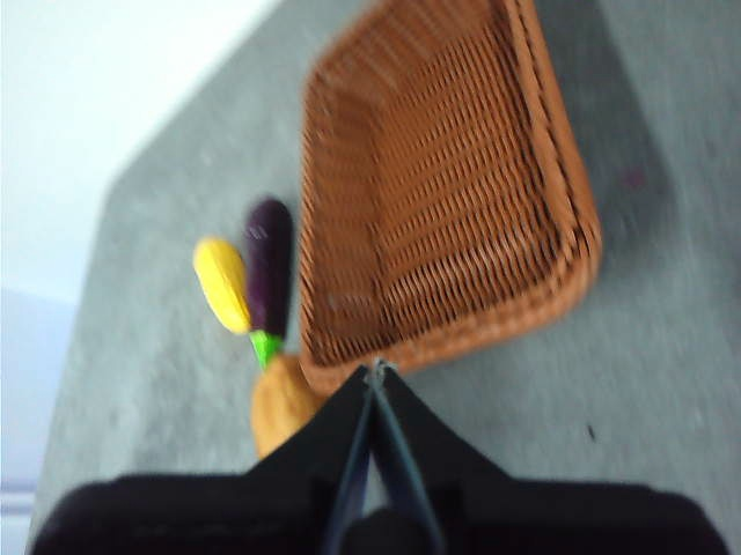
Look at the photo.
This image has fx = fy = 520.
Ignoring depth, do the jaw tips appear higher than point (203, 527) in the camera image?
Yes
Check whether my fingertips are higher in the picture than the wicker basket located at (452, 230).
No
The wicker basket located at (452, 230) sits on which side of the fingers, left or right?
Right
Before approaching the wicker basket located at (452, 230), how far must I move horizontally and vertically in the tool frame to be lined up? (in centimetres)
Right 4.7 centimetres; down 2.2 centimetres
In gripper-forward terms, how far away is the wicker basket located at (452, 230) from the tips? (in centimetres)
20.7 centimetres
